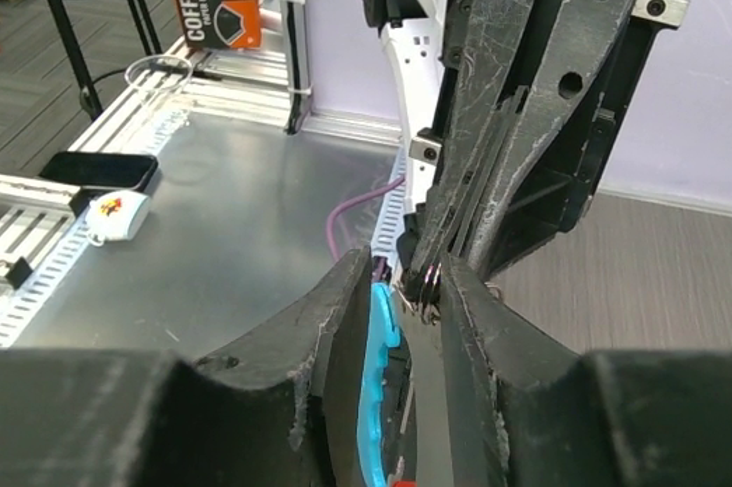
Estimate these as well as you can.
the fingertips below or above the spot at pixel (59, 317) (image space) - above
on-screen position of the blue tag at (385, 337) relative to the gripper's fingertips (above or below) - below
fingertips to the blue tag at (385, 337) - 6.1 cm
